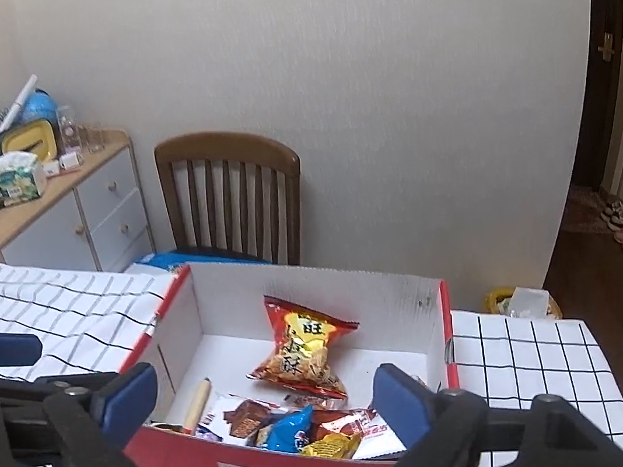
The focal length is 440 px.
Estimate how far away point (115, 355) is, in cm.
50.8
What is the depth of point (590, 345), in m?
0.435
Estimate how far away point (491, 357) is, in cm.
45.1
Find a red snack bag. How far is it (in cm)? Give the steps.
Position in the image: (303, 333)
Edges: (295, 388), (314, 311)
Span in pixels = √((314 − 295)² + (388 − 311)²) = 79 px
True span ≈ 8.3 cm
Distance = focal length × true span / span in pixels = 440 × 8.3 / 79 = 46.2 cm
